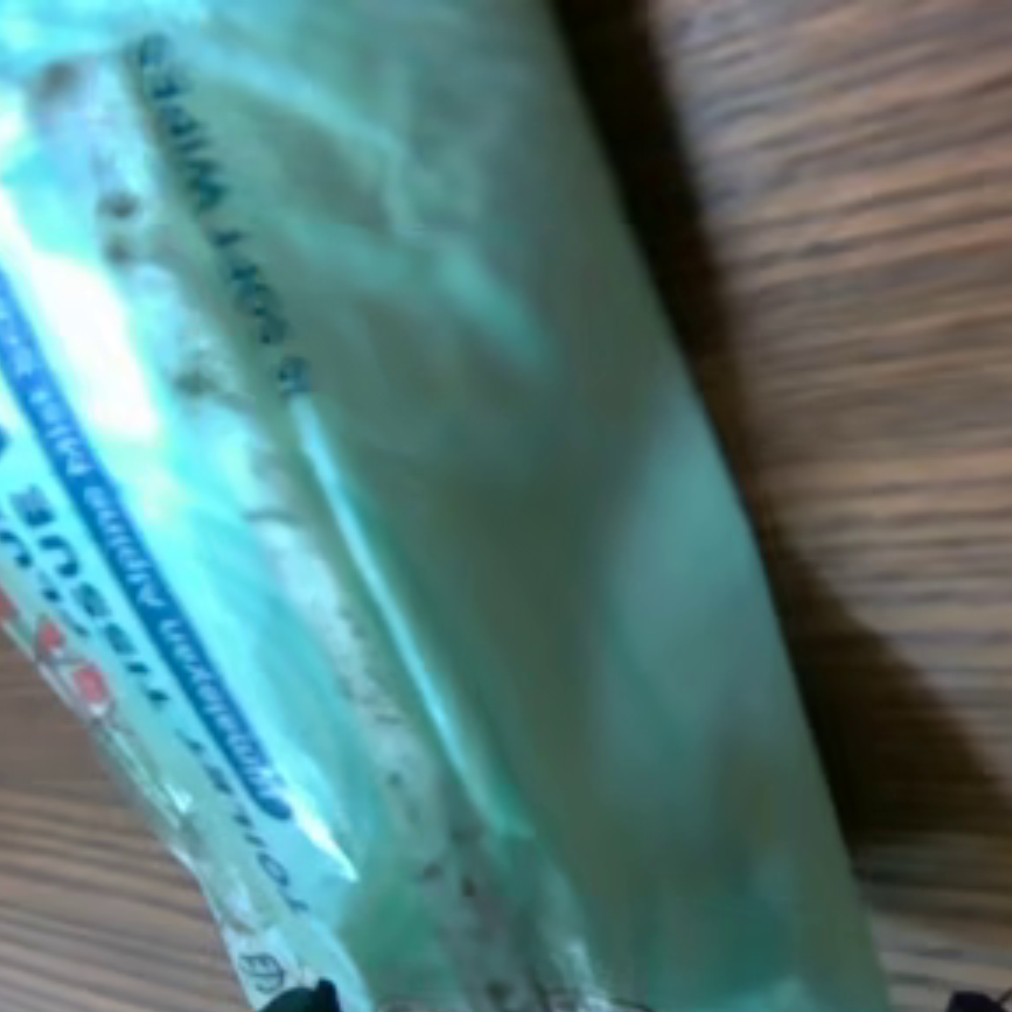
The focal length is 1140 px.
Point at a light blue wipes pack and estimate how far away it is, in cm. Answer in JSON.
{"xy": [194, 257], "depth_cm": 6.7}
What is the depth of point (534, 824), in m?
0.08
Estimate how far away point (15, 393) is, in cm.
7.5
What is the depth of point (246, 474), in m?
0.07
